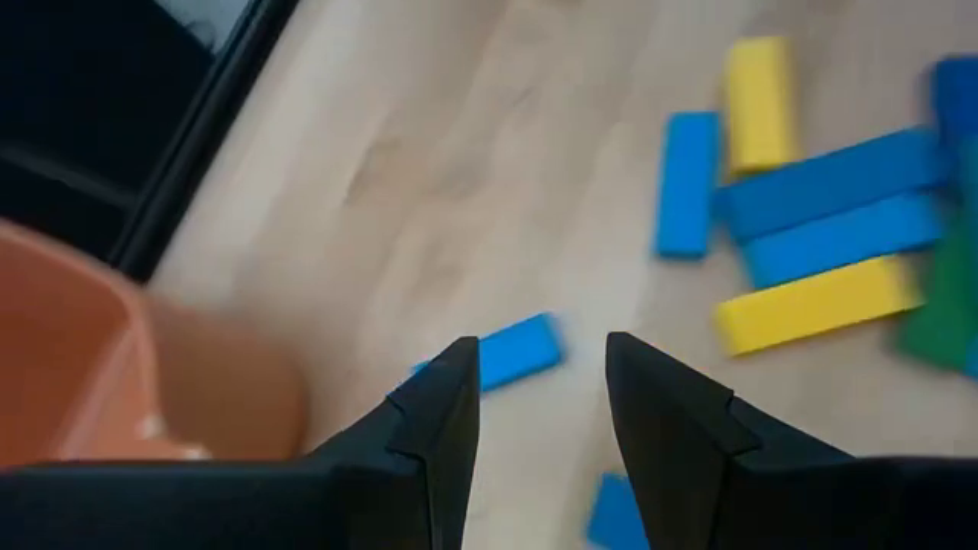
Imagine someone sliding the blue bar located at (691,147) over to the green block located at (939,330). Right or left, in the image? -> right
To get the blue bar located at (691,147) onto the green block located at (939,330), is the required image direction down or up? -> down
